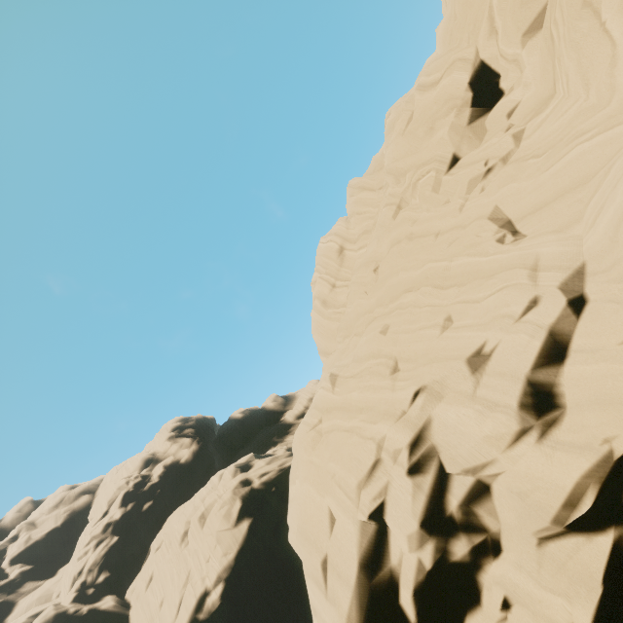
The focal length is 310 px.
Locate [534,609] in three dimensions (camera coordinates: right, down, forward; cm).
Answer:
(549, 733, 765)

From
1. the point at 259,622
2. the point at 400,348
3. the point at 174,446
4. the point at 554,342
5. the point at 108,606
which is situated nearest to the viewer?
the point at 554,342

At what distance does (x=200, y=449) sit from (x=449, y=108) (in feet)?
251

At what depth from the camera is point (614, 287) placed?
809 centimetres

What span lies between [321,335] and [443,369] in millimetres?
14711

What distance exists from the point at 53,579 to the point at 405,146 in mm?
86783

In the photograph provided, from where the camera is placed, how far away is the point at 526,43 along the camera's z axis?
42.2ft

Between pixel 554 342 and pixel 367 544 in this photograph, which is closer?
pixel 554 342

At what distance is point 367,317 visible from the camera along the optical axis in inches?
659

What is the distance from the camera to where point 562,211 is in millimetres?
10641

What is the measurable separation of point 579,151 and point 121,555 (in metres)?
76.7

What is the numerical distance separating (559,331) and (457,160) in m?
10.9

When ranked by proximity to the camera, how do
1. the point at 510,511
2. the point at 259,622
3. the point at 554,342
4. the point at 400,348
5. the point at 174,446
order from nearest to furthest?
the point at 510,511 < the point at 554,342 < the point at 400,348 < the point at 259,622 < the point at 174,446

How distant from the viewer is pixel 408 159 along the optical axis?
58.8 feet

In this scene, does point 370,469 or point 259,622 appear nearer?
point 370,469

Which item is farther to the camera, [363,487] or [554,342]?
[363,487]

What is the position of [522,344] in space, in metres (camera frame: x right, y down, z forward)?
(5.99, 0.93, 8.86)

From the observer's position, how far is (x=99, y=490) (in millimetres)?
70688

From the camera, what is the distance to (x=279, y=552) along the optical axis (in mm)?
44812

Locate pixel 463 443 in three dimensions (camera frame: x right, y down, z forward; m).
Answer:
(4.18, 3.62, 8.55)

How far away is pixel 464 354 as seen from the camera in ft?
31.6

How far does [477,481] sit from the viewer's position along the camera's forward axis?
28.0 feet

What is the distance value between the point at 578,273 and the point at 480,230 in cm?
455
